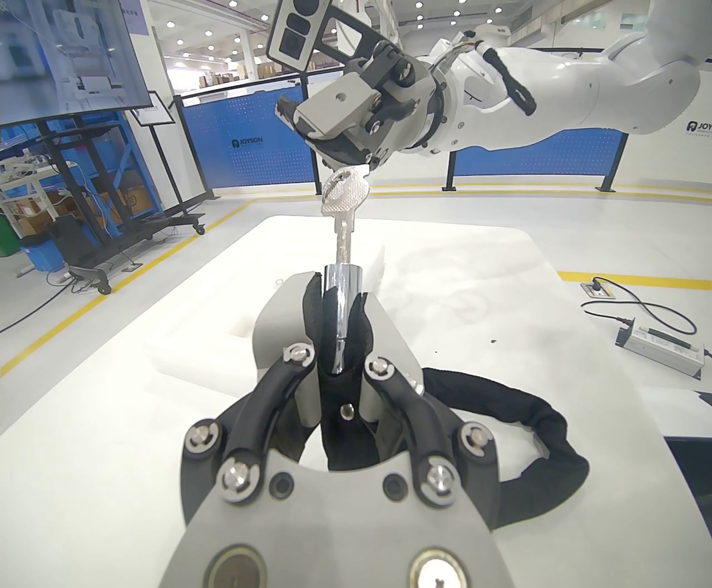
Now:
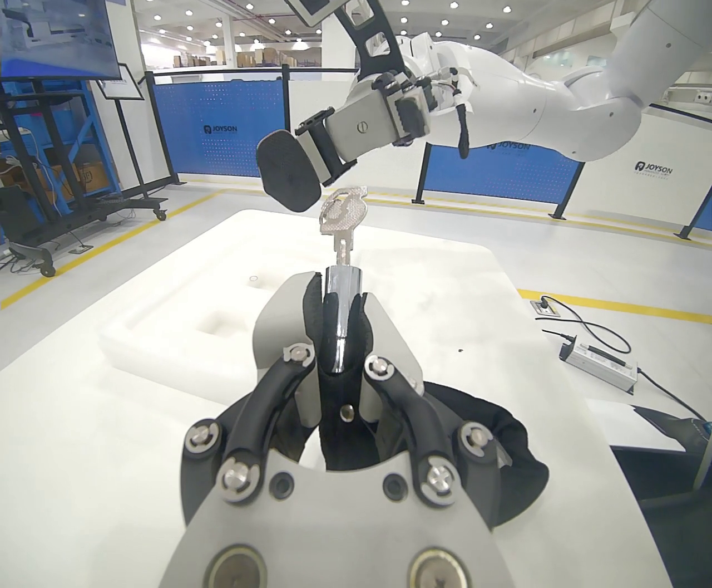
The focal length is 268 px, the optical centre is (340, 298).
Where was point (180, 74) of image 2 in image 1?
[206, 94]
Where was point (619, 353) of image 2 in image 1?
[684, 334]
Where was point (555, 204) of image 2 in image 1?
[602, 176]
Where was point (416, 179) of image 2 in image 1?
[446, 165]
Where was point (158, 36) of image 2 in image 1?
[183, 60]
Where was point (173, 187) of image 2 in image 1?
[209, 202]
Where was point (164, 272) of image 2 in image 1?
[201, 282]
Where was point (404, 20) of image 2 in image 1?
[419, 5]
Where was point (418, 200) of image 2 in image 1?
[449, 187]
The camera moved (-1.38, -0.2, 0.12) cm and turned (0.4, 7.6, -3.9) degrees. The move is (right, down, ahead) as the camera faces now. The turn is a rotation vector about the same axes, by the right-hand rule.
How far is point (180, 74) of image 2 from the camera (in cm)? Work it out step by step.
In image 1: (206, 94)
Lens distortion: too large to triangulate
Depth ≈ 263.7 cm
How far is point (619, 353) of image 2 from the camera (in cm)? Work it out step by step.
In image 1: (684, 334)
Lens distortion: too large to triangulate
Depth ≈ 115.3 cm
